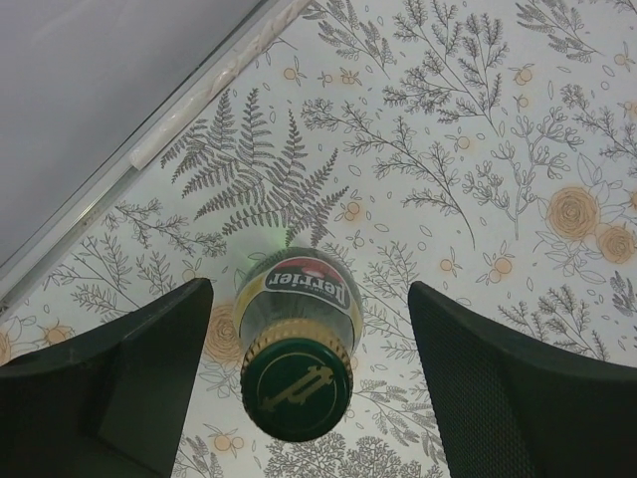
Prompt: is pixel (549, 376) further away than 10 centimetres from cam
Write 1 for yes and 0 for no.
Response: 0

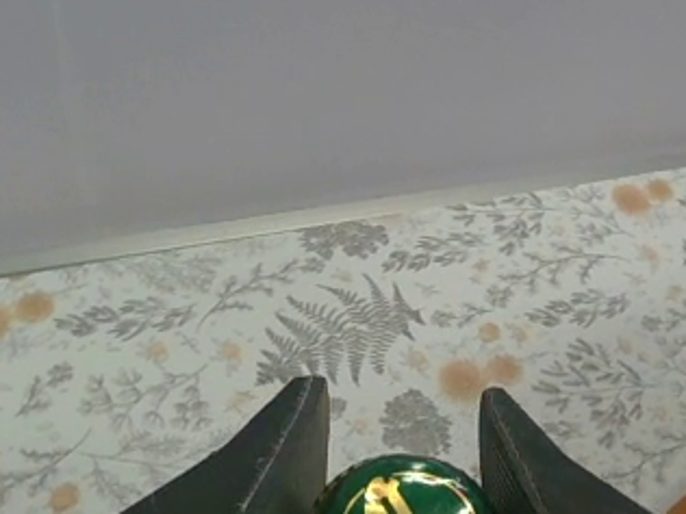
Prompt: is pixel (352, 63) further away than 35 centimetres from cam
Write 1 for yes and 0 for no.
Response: 1

